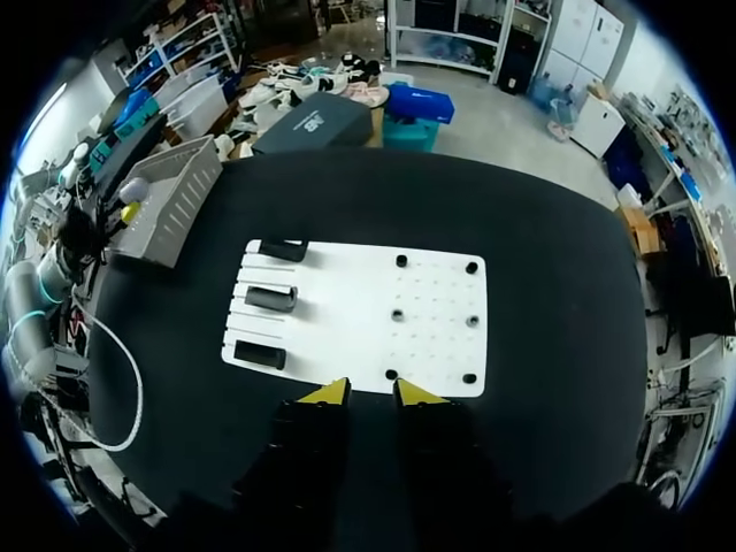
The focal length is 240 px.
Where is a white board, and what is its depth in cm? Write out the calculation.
Position in the image: (340, 332)
Endpoints: (352, 388), (361, 245)
Size in pixels = sqrt((361 - 352)**2 + (388 - 245)**2) = 143 px
Real size ~ 15.8 cm
Depth = focal length * real size / size in pixels = 240 * 15.8 / 143 = 26.5 cm
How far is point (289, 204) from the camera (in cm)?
31.5
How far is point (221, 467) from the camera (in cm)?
20.3
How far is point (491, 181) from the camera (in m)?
0.314
